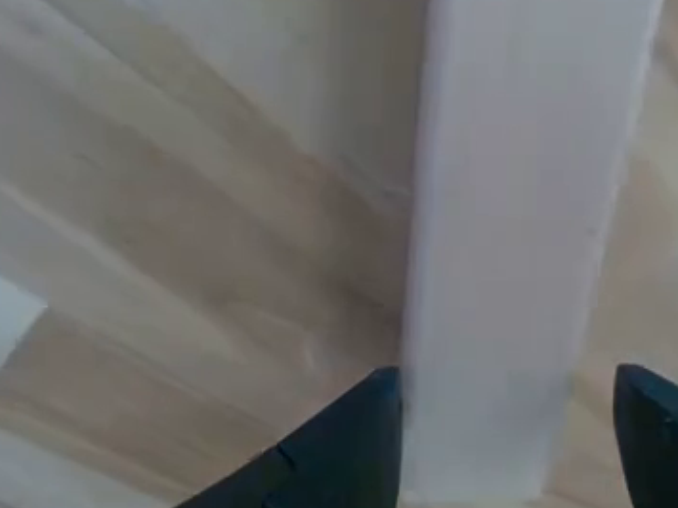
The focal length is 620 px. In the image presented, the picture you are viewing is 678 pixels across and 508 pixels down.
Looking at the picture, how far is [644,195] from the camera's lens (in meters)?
0.115

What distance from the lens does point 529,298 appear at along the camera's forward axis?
0.099m

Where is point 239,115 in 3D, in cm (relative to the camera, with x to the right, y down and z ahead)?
(-1.6, -2.3, 10.9)

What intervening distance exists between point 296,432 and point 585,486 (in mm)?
113

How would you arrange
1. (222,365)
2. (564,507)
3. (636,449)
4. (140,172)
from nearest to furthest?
(636,449)
(140,172)
(222,365)
(564,507)

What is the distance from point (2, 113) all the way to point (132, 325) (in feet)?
0.141

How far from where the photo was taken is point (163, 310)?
127 millimetres

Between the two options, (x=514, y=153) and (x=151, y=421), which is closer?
(x=514, y=153)

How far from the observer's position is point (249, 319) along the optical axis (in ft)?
0.422

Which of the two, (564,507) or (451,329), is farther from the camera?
(564,507)

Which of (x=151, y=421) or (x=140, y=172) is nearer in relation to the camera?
(x=140, y=172)

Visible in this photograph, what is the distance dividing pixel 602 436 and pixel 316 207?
0.307 feet

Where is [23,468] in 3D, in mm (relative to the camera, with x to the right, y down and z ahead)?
(-68, 48, 147)

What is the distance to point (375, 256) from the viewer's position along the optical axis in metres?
0.122

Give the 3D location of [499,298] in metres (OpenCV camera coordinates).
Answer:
(0.027, 0.007, 0.099)

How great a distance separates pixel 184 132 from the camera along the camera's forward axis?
4.36 inches

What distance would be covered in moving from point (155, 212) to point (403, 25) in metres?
0.054

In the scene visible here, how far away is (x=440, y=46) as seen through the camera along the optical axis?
0.084 metres

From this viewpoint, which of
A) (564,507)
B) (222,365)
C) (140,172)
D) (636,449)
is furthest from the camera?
(564,507)

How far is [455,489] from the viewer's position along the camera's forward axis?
0.388ft

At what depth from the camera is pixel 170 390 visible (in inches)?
5.41

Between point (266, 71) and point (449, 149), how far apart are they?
0.035 m
